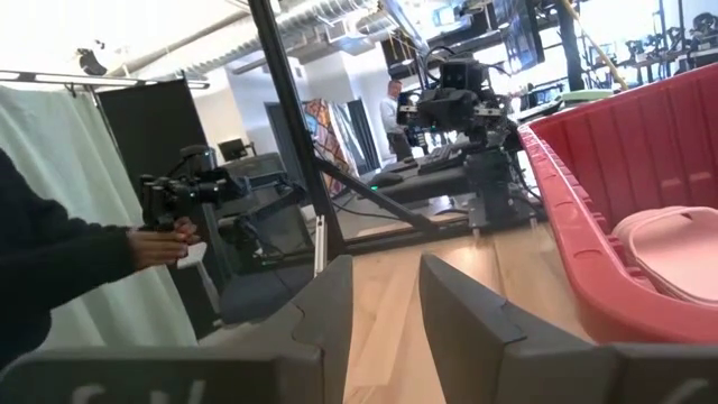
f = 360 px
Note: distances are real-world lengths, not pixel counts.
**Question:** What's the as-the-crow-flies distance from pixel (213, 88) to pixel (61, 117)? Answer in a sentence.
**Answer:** In the real scene, pixel (213, 88) and pixel (61, 117) are separated by 334.6 cm, point to point.

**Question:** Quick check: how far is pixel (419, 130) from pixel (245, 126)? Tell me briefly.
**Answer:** Straight-line distance, pixel (419, 130) to pixel (245, 126): 491.6 cm.

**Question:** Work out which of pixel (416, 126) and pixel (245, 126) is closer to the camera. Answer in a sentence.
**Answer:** Looking at pixel (416, 126) and pixel (245, 126), the camera sits closer to pixel (416, 126).

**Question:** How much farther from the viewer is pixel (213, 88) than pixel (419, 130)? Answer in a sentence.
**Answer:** Seen from the camera, pixel (213, 88) lies further off than pixel (419, 130) by about 437.5 cm.

